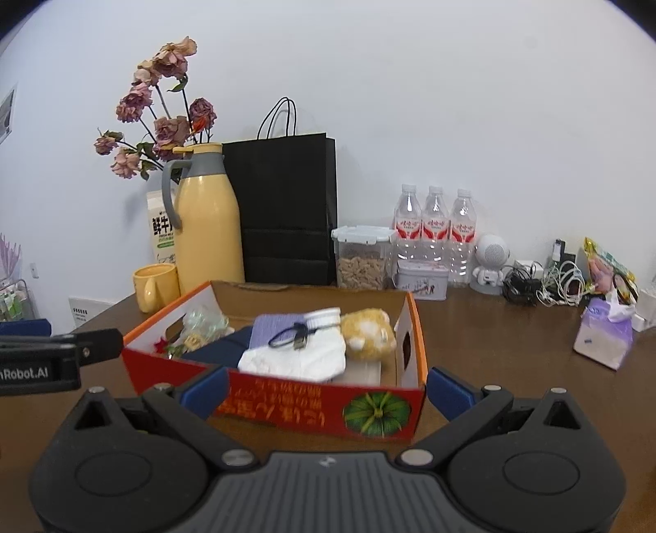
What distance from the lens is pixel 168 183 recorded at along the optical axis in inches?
17.51

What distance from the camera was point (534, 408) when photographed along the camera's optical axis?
0.244 ft

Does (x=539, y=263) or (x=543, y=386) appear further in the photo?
(x=539, y=263)

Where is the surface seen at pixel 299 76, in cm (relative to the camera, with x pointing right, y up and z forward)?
(-7.0, 52.3, 58.8)

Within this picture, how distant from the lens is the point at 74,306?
1.019m

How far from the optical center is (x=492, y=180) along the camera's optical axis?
0.598 metres

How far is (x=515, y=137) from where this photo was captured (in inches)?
21.43

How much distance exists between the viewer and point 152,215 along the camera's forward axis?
587 millimetres

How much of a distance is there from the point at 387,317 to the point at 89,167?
1147mm

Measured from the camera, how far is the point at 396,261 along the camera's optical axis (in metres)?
0.640

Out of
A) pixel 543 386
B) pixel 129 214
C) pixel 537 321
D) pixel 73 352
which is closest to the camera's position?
pixel 73 352

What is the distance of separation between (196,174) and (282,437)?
1.530 ft

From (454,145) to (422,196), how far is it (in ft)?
0.482

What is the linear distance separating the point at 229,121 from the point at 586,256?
3.207ft

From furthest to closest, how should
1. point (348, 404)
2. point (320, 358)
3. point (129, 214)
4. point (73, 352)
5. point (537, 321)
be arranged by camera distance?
point (129, 214), point (537, 321), point (320, 358), point (348, 404), point (73, 352)

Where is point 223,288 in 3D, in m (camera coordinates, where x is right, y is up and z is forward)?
(-0.174, 0.013, 0.485)

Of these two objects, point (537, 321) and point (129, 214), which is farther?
point (129, 214)

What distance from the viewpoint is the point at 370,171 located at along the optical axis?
651mm

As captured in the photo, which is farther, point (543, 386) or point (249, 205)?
point (249, 205)

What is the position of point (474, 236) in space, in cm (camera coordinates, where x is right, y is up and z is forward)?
(34.2, 14.0, 64.6)

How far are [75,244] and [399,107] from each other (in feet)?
4.110

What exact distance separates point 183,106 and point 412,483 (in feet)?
3.037

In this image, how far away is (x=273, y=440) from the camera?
0.263 meters
